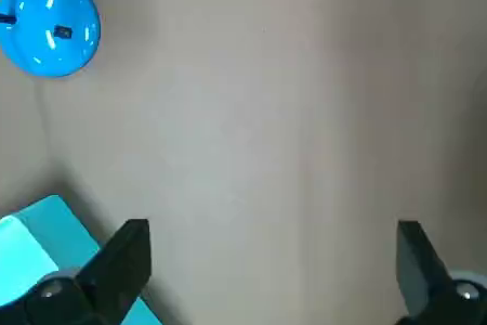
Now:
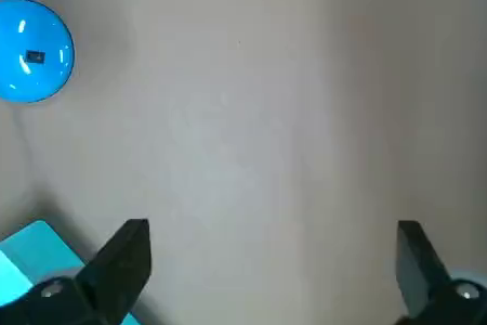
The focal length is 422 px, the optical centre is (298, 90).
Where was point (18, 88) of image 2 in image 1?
[43, 62]
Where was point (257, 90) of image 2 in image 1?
[276, 79]
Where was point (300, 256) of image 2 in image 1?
[307, 245]
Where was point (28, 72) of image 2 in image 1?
[53, 47]
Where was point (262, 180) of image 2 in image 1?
[275, 168]
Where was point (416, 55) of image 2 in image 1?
[434, 55]
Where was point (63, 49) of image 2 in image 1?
[89, 27]
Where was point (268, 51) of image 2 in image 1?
[291, 42]
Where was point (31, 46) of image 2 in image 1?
[60, 21]
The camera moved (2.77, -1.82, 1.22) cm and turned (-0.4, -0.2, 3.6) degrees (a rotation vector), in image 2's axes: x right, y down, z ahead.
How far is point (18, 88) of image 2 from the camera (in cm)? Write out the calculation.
Match in image 1: (43, 62)
Lens distortion: small
With the camera's turn undone = (43, 62) rotated by (0.4, 0.2, -3.6) degrees = (44, 75)
Shift in x = 44 - 18 = 26 px
Pixels from centre = 44 - 298 = -254 px
Depth = (focal length * move right - pixels from centre * move ahead) / shift = (422 * 2.77 - (-254) * 1.22) / 26 = (1168.94 - (-309.88)) / 26 = 1478.82 / 26 = 56.9 cm
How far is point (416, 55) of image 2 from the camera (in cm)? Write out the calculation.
Match in image 1: (434, 55)
Lens distortion: small
With the camera's turn undone = (434, 55) rotated by (0.4, 0.2, -3.6) degrees = (433, 43)
Shift in x = 433 - 416 = 17 px
Pixels from centre = 433 - 298 = 135 px
Depth = (focal length * move right - pixels from centre * move ahead) / shift = (422 * 2.77 - 135 * 1.22) / 17 = (1168.94 - 164.7) / 17 = 1004.24 / 17 = 59.1 cm
